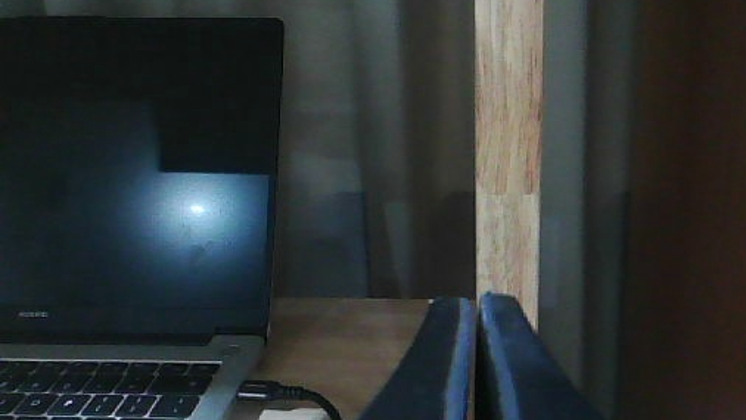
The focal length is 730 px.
left or right for the laptop at (139, 124)
A) right
B) left
Answer:
B)
Determine the axial distance between the fingertips and the laptop at (139, 124).
A) 6.9 inches
B) 14.6 inches
C) 3.2 inches
Answer:
B)
